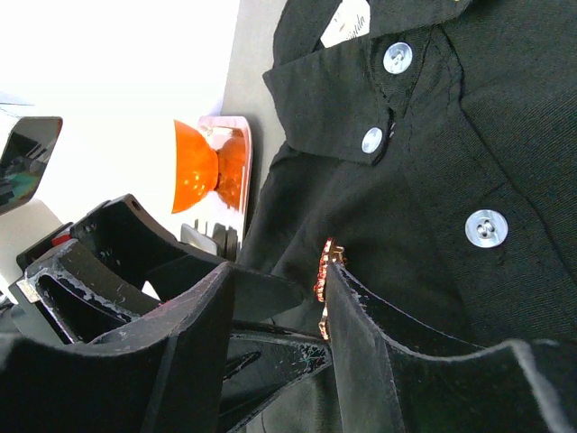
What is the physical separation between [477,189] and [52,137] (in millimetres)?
176

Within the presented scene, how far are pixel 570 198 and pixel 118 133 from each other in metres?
0.508

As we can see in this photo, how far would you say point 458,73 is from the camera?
0.119 meters

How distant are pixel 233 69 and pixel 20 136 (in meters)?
0.295

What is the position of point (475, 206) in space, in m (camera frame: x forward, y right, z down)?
(0.111, 0.059, -0.004)

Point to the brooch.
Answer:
[325, 275]

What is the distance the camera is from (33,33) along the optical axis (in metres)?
0.384

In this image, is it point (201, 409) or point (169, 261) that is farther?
point (169, 261)

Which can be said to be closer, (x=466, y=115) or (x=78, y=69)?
(x=466, y=115)

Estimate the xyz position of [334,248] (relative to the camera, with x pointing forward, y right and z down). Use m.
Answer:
(0.171, 0.022, 0.014)

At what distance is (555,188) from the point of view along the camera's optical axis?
0.091 m

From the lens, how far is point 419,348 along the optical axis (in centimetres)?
6.6

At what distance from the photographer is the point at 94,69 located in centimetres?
42.3

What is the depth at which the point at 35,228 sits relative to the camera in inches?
6.36

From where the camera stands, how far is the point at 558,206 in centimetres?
9.2

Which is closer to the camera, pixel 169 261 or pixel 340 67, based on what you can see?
pixel 340 67

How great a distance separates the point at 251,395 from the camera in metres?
0.157

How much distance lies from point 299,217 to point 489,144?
133mm
